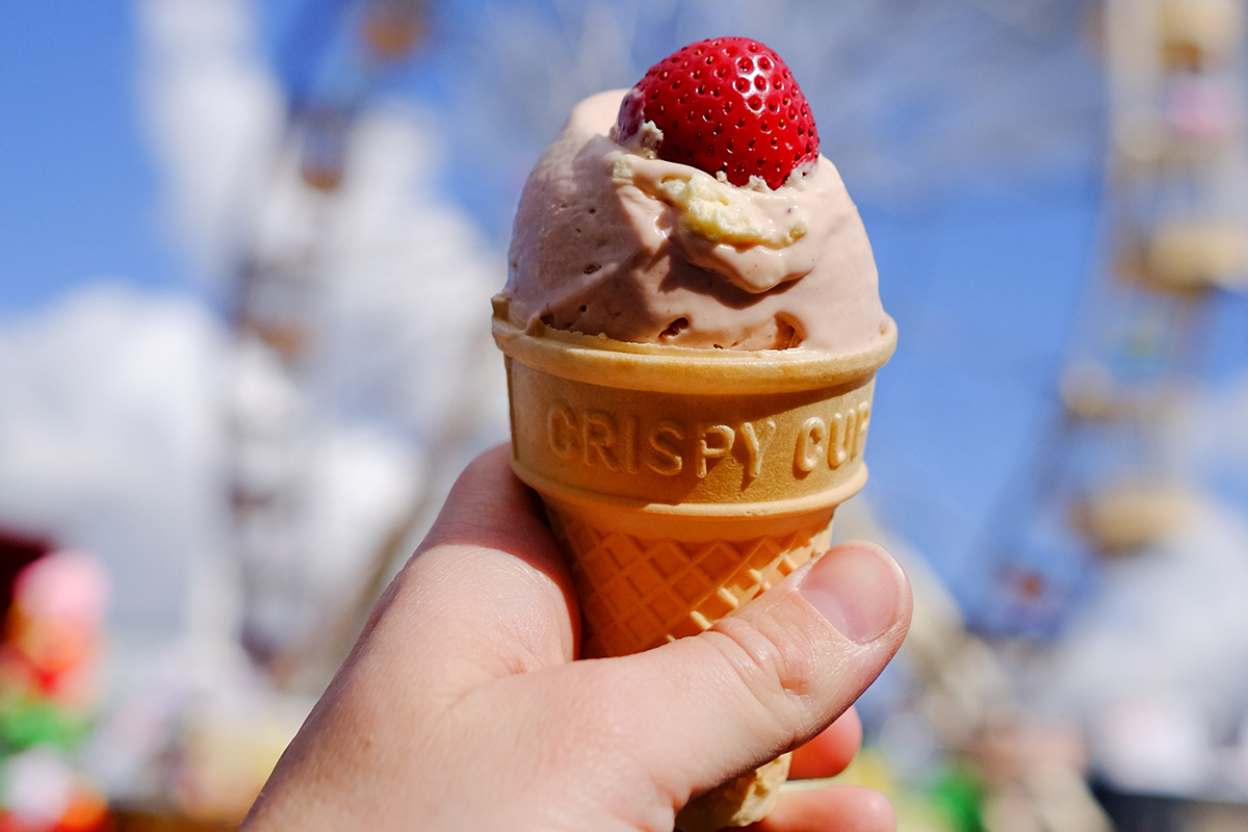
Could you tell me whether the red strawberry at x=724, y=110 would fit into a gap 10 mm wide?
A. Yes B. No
B

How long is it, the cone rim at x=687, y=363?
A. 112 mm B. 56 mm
B

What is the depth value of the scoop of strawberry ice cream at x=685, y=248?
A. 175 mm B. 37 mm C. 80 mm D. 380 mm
A

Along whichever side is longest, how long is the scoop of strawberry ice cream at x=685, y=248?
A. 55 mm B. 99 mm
A

